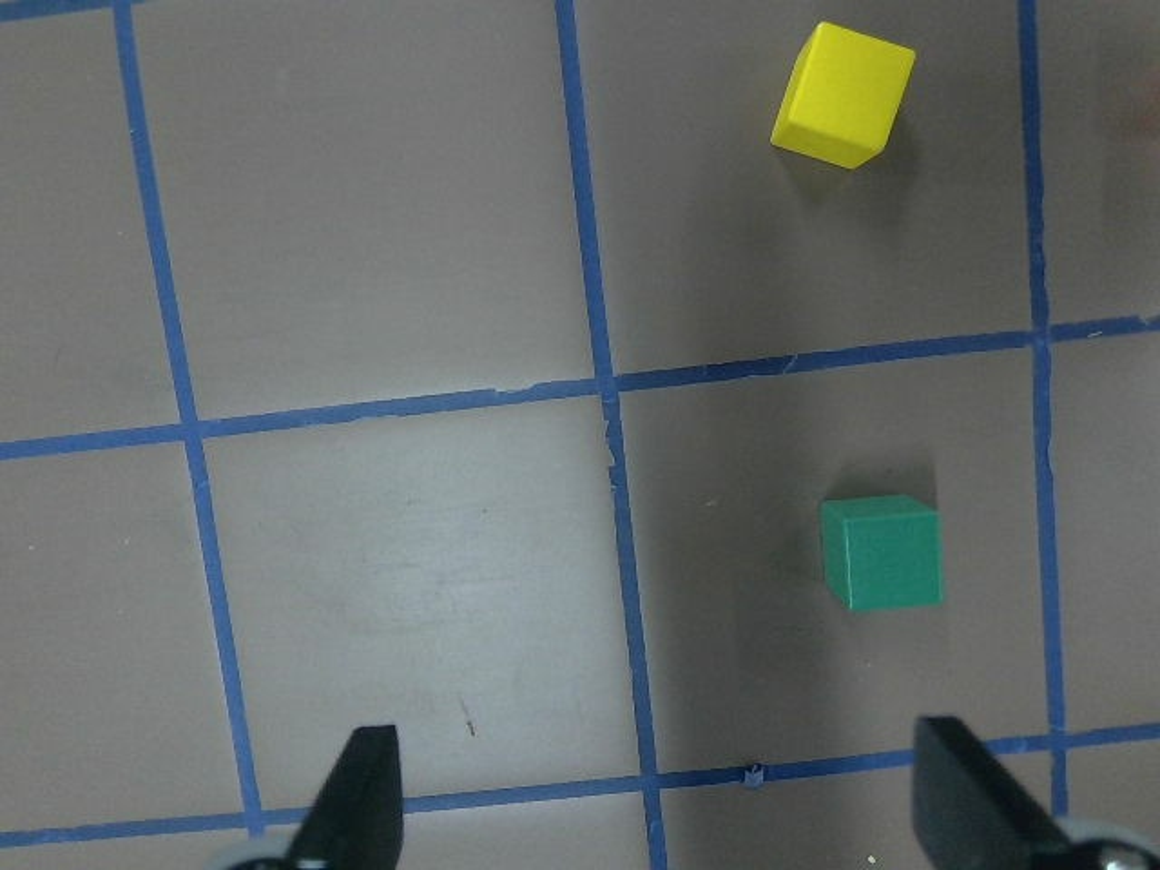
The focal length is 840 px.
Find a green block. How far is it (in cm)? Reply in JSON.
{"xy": [883, 553], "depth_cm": 42.5}
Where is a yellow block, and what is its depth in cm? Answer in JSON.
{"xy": [843, 95], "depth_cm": 40.2}
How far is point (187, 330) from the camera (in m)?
0.469
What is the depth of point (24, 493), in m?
0.483
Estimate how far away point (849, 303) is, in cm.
46.2
